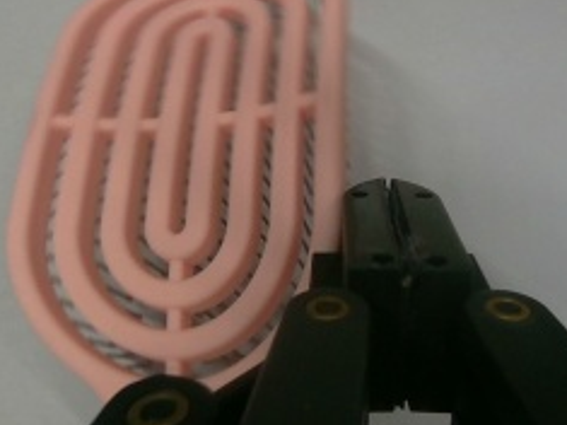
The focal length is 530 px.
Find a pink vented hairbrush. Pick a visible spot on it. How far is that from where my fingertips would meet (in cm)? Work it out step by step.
Where the fingertips would meet: pixel (375, 237), depth ≈ 11.2 cm
Pink vented hairbrush: pixel (179, 182), depth ≈ 11.5 cm
Ahead = object depth - fingertip depth = 11.5 - 11.2 = 0.3 cm
Right of the fingertips ≈ -4.3 cm
Down from the fingertips ≈ -1.2 cm
Total distance = sqrt(ahead^2 + right^2 + down^2) = sqrt(0.3^2 + (-4.3)^2 + (-1.2)^2) = 4.5 cm
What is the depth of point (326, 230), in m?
0.107
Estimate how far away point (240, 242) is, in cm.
10.4
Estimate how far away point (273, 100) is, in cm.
12.7
